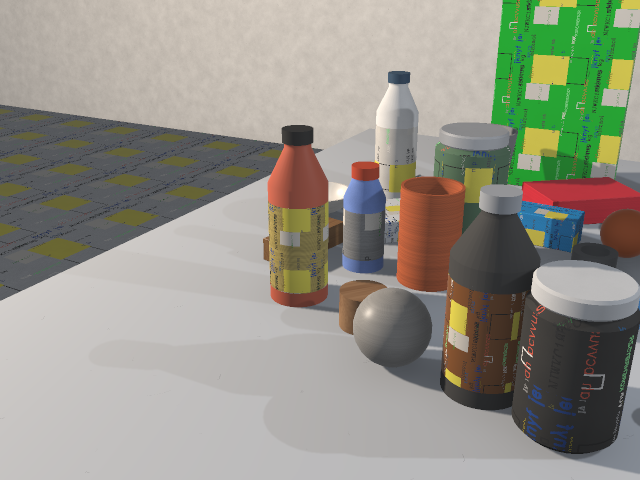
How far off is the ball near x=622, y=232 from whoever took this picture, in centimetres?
About 78.4 cm.
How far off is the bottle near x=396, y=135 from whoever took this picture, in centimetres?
About 95.9 cm.
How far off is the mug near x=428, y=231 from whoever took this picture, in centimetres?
About 70.6 cm.
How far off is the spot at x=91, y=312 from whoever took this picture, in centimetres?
About 68.7 cm.
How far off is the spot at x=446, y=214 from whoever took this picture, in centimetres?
About 70.0 cm.
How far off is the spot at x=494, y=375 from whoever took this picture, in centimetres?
About 52.8 cm.
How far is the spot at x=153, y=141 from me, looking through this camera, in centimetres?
Estimated at 386.3 cm.
